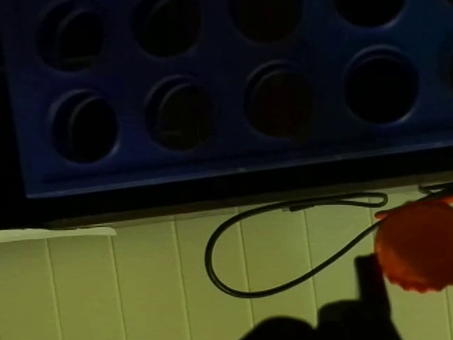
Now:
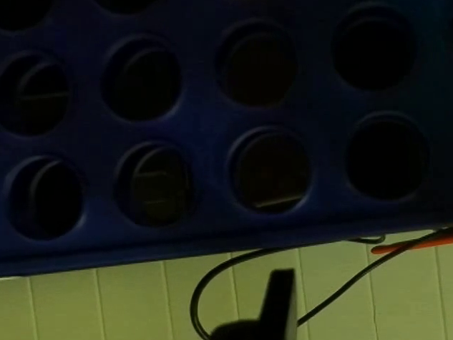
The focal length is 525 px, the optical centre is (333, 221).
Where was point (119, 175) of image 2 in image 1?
[149, 105]
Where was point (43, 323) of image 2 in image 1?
[61, 286]
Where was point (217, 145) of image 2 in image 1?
[233, 77]
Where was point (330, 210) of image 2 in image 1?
[332, 133]
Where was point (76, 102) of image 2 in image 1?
[110, 41]
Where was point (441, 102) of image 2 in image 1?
[428, 36]
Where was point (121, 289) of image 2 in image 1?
[135, 253]
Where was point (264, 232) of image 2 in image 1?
[275, 154]
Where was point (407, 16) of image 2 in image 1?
out of view
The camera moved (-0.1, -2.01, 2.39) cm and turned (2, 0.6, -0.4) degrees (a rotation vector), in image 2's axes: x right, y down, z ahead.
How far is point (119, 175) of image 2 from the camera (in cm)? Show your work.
Same point in image 1: (149, 105)
Lens distortion: small
Without the rotation = (149, 105) rotated by (-2, -0.6, 0.4) degrees = (145, 122)
Disparity in y = 122 - 175 = -53 px
Pixels from centre = 122 - 221 = -99 px
Depth = (focal length × move down - pixels from centre × move ahead) / disparity = (525 × (-2.01) - (-99) × 2.39) / (-53) = (-1055.25 - (-236.61)) / (-53) = -818.64 / (-53) = 15.4 cm
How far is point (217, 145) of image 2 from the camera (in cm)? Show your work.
Same point in image 1: (233, 77)
Lens distortion: small
Without the rotation = (233, 77) rotated by (-2, -0.6, 0.4) degrees = (229, 96)
Disparity in y = 96 - 145 = -49 px
Pixels from centre = 96 - 221 = -125 px
Depth = (focal length × move down - pixels from centre × move ahead) / disparity = (525 × (-2.01) - (-125) × 2.39) / (-49) = (-1055.25 - (-298.75)) / (-49) = -756.5 / (-49) = 15.4 cm
